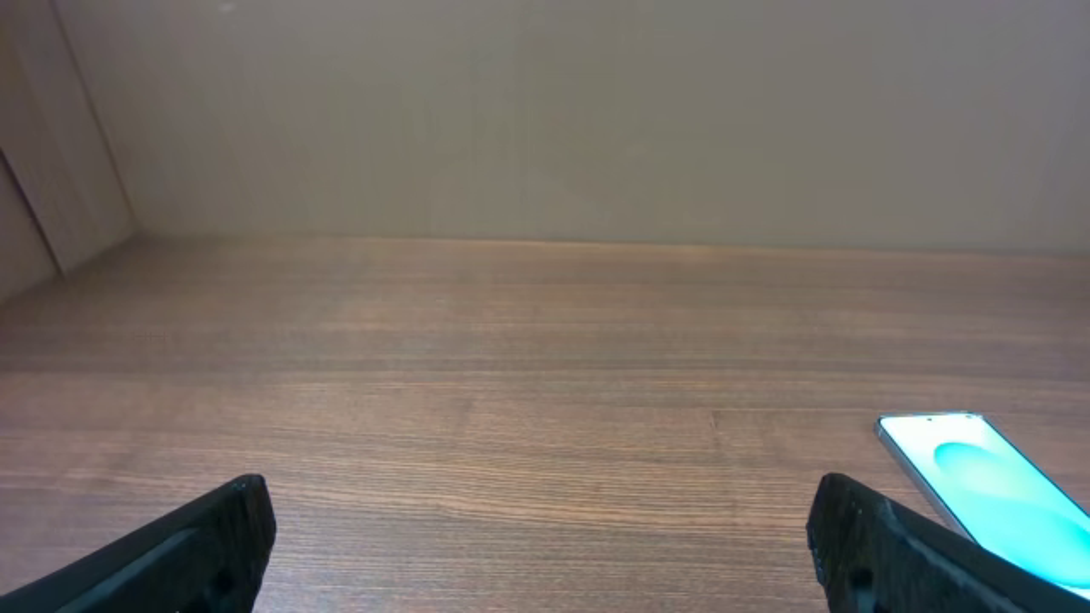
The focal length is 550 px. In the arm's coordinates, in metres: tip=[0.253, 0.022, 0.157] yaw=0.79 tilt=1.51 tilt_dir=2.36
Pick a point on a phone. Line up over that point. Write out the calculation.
Phone: at (993, 494)
Spot straight below the gripper: below the picture
Error right in the picture ≈ 0.246 m
Error up in the picture ≈ 0.147 m
Picture right, in the arm's axes = (cos(yaw), sin(yaw)) = (cos(0.79), sin(0.79)) = (0.704, 0.710)
Picture up, in the arm's axes = (-sin(yaw), cos(yaw)) = (-0.710, 0.704)
Move = error right * picture right + error up * picture up = 0.246 * (0.704, 0.710) + 0.147 * (-0.710, 0.704) = (0.069, 0.278) m
Goal = tip + move = (0.253, 0.022) + (0.069, 0.278) = (0.322, 0.300) m
Length of the move = sqrt(0.069^2 + 0.278^2) = 0.286 m
Lined up to begin with (within 0.02 m)? 0.286 >= 0.02, so no
